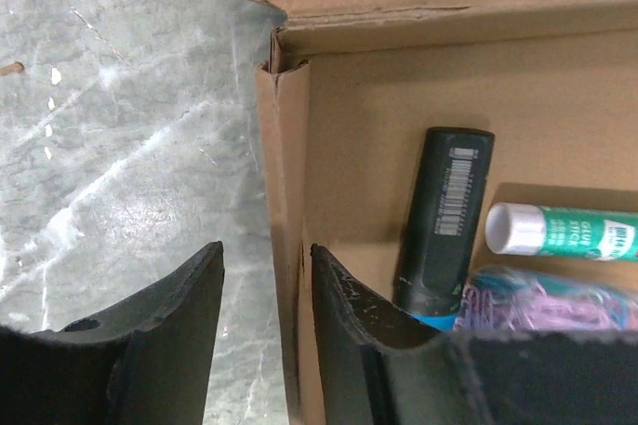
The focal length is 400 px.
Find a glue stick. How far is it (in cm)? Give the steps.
Pixel: (579, 232)
Edge pixels: (581, 258), (584, 209)
Span in the image = sqrt((584 - 581)^2 + (258 - 209)^2) = 49 px
Physical span: about 1.8 cm
Distance = focal length * physical span / span in the image = 400 * 1.8 / 49 = 14.7 cm
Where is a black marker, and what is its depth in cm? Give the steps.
Pixel: (445, 212)
Edge pixels: (409, 215), (476, 229)
Span in the image = sqrt((476 - 409)^2 + (229 - 215)^2) = 68 px
Physical span: about 2.5 cm
Distance = focal length * physical span / span in the image = 400 * 2.5 / 68 = 14.7 cm
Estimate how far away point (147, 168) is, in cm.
15.6
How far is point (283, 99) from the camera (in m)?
0.088
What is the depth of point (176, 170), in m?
0.156
